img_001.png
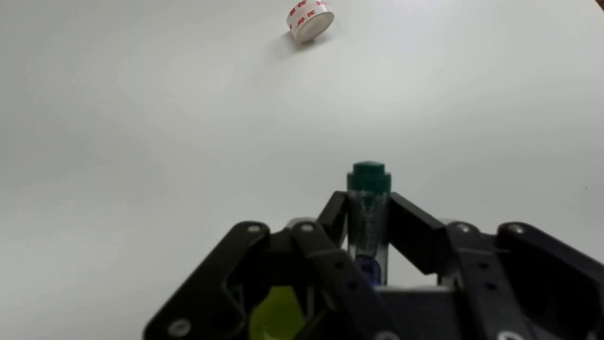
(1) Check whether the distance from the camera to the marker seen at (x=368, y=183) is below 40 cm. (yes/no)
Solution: yes
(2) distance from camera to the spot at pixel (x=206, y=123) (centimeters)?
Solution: 30.8 cm
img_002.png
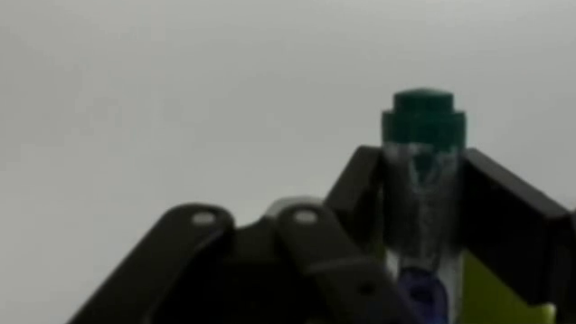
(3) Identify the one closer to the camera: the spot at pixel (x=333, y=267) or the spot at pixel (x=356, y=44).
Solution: the spot at pixel (x=333, y=267)
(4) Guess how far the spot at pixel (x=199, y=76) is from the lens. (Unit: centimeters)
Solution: 28.1 cm
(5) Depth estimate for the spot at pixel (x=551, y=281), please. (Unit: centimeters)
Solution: 10.1 cm
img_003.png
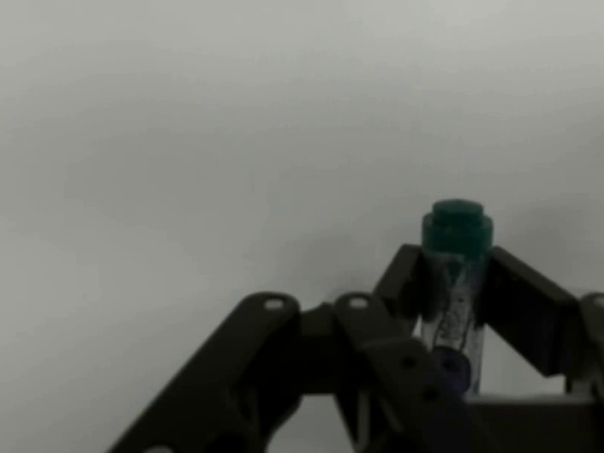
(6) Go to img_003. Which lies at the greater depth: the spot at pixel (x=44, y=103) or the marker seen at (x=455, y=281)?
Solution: the spot at pixel (x=44, y=103)
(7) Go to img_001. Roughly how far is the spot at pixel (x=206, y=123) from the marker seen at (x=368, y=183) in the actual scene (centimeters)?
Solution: 20.1 cm
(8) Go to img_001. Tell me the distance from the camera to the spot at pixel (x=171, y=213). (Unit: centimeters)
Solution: 28.2 cm
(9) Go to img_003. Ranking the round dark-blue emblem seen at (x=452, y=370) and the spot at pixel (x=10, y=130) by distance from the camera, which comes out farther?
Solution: the spot at pixel (x=10, y=130)
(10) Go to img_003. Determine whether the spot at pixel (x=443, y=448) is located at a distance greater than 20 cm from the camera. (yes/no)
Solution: no
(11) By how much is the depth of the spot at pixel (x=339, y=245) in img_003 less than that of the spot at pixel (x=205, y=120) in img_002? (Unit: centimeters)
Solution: 6.8 cm
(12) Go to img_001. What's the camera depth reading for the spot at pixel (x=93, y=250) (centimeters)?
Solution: 26.1 cm
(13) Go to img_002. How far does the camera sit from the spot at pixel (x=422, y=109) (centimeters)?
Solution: 15.0 cm
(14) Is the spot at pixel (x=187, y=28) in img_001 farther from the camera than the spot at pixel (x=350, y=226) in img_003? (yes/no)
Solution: yes
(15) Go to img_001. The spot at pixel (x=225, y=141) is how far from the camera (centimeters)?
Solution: 30.8 cm
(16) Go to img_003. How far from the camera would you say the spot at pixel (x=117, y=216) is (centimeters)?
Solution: 21.8 cm
